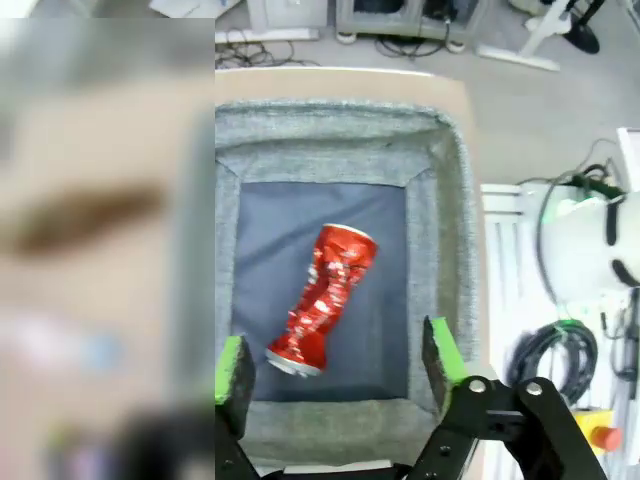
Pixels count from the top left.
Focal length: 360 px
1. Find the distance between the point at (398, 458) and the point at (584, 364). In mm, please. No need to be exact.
391
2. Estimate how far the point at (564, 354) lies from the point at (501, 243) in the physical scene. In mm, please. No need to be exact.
197
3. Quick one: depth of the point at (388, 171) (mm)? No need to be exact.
335
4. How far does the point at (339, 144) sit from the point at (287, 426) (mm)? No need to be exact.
254
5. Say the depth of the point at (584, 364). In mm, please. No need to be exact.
428
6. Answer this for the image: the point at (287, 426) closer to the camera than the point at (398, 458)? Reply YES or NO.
NO
